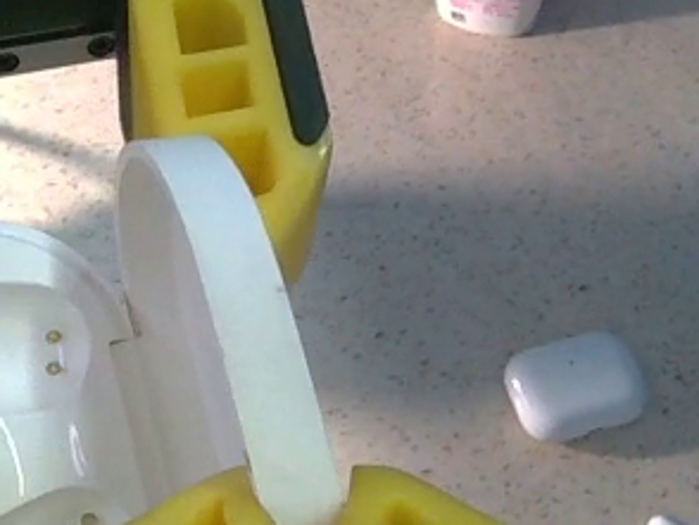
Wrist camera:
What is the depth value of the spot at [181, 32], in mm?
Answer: ~143 millimeters
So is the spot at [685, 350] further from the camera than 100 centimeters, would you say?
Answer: No
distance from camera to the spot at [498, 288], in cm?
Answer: ~48.0 centimeters
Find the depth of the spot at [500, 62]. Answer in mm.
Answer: ~567 millimeters
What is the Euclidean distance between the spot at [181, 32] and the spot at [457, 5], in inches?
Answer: ~17.7 inches
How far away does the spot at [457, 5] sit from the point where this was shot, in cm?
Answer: ~56.6 centimeters
